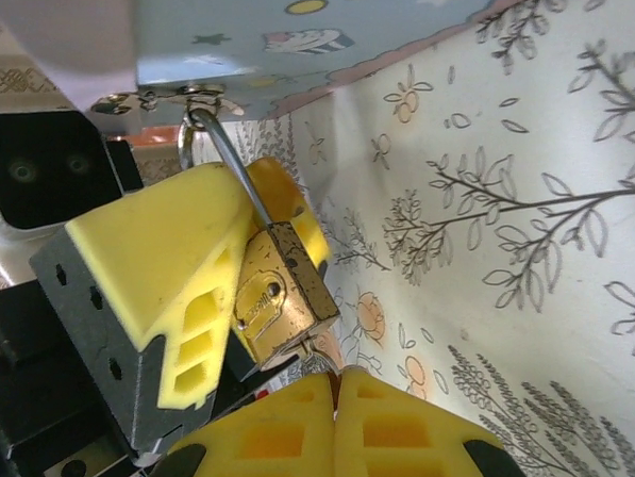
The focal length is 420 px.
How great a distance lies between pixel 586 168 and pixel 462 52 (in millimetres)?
35

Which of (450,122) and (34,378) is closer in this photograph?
(450,122)

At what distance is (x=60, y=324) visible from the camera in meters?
0.128

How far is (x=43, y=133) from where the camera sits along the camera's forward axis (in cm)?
15.1

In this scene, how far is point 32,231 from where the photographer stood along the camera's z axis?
0.143m

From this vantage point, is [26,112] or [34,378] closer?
[34,378]

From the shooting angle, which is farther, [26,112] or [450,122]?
[26,112]

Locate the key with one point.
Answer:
[310,357]

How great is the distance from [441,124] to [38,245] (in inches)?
5.58

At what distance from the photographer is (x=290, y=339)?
94 mm

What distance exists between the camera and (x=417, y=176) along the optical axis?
4.01 inches

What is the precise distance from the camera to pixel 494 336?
8.6 centimetres

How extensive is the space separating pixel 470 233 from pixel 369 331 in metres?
0.065

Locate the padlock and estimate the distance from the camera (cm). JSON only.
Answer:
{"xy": [278, 296], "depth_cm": 9.4}

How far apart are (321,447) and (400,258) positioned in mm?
63

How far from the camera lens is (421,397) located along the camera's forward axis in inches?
4.61

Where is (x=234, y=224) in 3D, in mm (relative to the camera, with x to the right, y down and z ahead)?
(-18, -3, 90)

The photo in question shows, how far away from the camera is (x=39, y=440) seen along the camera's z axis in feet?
0.383

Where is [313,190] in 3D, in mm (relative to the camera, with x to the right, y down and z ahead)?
(-2, -20, 169)
